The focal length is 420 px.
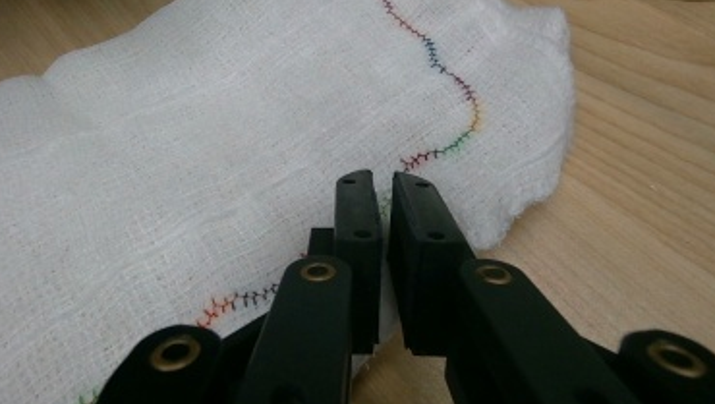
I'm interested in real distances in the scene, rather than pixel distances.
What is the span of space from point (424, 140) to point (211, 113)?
6.1 centimetres

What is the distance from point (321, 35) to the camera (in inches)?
5.30

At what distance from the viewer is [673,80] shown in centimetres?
14.3

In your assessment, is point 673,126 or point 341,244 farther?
point 673,126

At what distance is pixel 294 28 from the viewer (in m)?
0.14

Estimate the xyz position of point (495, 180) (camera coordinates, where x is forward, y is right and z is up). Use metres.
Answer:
(0.101, 0.033, 0.005)

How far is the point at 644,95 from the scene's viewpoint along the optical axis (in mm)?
140

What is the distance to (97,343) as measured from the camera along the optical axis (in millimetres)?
84

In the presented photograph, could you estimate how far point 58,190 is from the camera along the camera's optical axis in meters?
0.10

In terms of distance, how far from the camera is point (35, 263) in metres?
0.09

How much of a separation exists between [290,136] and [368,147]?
2.2 cm

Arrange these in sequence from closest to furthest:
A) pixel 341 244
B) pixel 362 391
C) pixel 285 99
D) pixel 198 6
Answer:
pixel 341 244 < pixel 362 391 < pixel 285 99 < pixel 198 6

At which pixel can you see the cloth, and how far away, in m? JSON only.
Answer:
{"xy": [227, 155], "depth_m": 0.110}

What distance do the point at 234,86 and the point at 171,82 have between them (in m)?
0.02

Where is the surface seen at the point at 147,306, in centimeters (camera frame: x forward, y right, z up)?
(8.8, -4.4, -2.2)

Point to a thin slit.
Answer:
(387, 188)

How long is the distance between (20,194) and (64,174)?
11 millimetres

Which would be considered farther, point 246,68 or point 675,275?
point 246,68

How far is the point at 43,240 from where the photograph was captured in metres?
0.10
